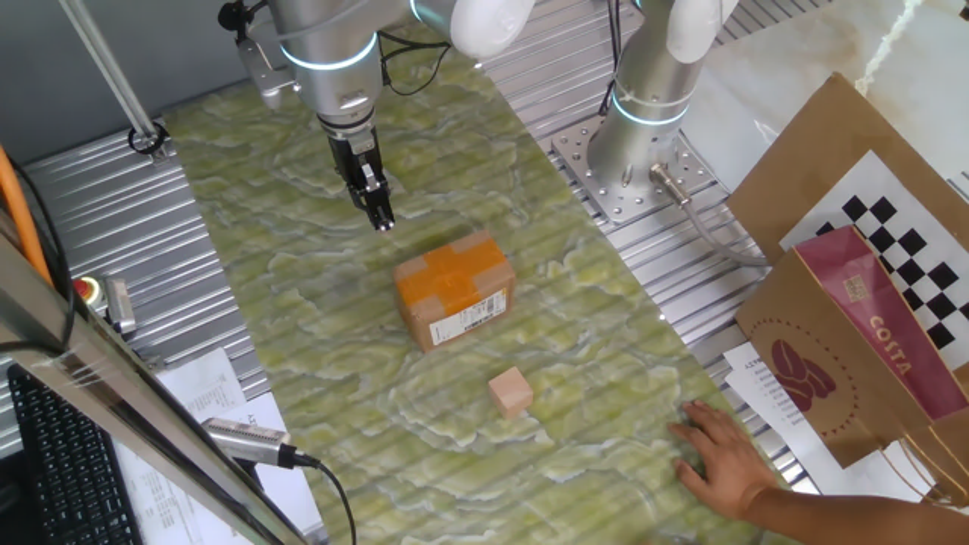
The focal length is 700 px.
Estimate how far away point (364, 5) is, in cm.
67.5
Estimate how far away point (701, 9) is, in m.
0.914
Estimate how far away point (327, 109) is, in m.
0.770
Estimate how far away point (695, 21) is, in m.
0.929
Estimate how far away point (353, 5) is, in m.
0.667
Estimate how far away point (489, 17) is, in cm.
65.2
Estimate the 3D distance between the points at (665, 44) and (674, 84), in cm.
7.9
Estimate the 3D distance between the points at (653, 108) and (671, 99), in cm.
3.1
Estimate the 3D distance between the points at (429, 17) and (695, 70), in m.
0.516
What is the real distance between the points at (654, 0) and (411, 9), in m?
0.398
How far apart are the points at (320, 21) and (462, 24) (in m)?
0.137
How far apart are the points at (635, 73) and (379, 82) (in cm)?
44.6
